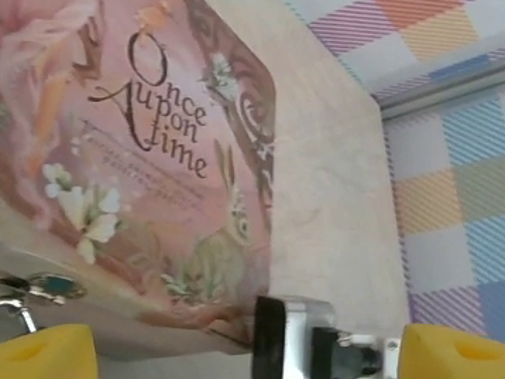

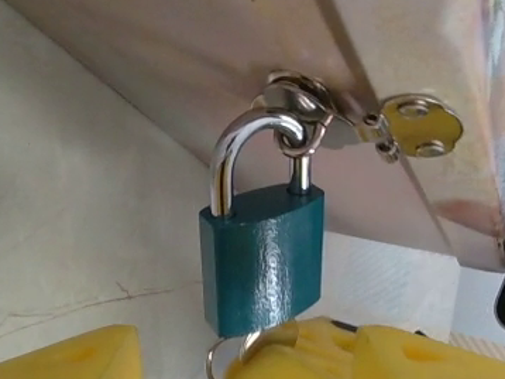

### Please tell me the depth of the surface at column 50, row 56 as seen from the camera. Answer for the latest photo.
11.6cm.

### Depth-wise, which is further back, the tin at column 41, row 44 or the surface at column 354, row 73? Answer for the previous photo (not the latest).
The surface at column 354, row 73.

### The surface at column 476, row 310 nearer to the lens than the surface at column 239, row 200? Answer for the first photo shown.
No.

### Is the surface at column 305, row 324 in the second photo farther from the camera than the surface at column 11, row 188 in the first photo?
No.

